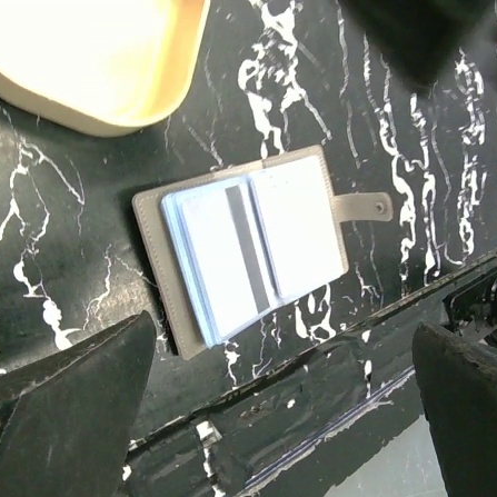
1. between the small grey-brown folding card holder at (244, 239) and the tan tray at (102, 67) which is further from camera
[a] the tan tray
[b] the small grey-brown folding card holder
b
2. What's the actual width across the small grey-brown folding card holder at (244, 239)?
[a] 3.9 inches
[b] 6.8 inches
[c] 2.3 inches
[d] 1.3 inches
a
